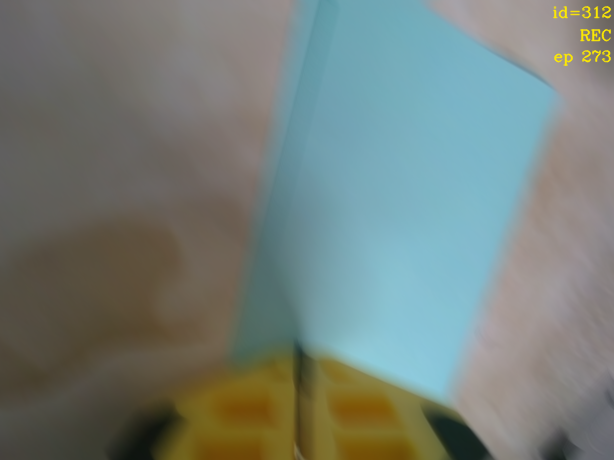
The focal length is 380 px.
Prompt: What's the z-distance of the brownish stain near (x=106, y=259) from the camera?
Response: Somewhere near 58 mm.

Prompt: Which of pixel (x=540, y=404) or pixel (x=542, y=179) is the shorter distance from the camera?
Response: It's pixel (x=542, y=179).

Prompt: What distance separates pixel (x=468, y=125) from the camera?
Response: Pixel (x=468, y=125) sits about 99 mm away.

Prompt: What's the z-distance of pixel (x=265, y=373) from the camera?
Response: Close to 79 mm.

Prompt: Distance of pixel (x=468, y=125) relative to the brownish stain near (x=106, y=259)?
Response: Just about 91 mm.

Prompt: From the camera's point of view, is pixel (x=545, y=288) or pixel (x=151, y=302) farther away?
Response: Pixel (x=545, y=288) is further.

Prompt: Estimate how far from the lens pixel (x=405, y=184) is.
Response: Around 93 mm.

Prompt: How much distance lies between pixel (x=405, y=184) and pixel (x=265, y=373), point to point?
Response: Best guess: 55 mm.

